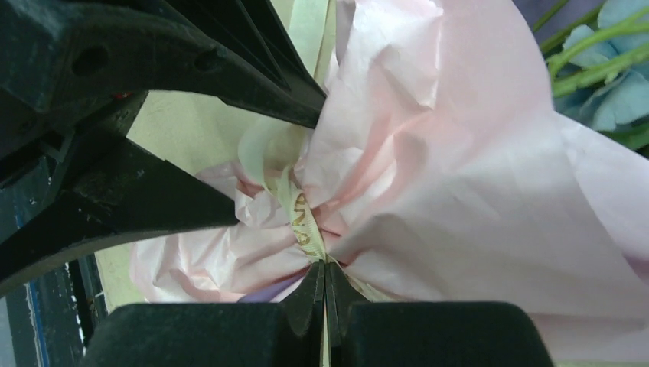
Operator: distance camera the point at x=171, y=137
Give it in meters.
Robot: Looks like 0.274 m.
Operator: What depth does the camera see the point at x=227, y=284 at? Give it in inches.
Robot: It's about 7.8 in away.
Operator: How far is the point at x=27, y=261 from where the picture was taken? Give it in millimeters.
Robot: It's about 126 mm away.
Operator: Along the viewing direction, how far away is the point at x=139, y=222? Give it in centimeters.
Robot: Depth: 16.1 cm.
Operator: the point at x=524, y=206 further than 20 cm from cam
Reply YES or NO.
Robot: NO
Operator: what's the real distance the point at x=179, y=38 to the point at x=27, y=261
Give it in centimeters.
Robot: Estimated: 11.2 cm.
